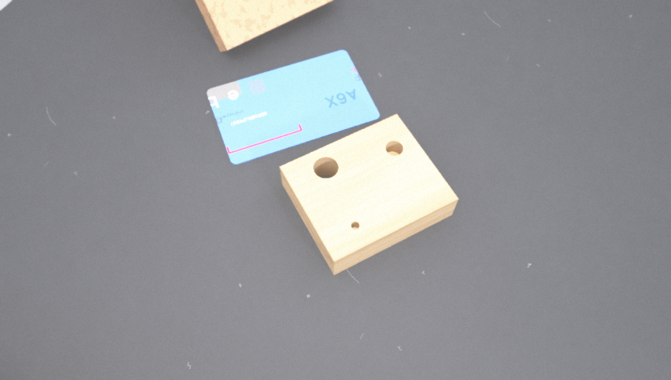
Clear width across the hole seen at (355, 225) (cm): 0.4 cm
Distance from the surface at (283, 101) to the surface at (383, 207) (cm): 9.3 cm
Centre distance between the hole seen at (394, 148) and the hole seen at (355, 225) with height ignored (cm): 4.7 cm
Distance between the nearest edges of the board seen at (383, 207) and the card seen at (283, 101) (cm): 1.2 cm
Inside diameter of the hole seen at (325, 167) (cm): 1.2 cm
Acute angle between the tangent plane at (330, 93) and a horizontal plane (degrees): 0 deg
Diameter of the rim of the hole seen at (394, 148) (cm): 0.9 cm
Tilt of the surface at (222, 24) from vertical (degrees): 45 deg
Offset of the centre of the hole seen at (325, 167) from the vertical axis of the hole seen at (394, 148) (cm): 3.6 cm
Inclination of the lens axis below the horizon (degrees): 61 deg
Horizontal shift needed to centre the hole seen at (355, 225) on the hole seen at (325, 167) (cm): 3.4 cm
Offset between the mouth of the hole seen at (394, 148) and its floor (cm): 1.0 cm
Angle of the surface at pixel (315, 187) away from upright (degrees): 90 deg
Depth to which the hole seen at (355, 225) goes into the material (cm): 0.6 cm
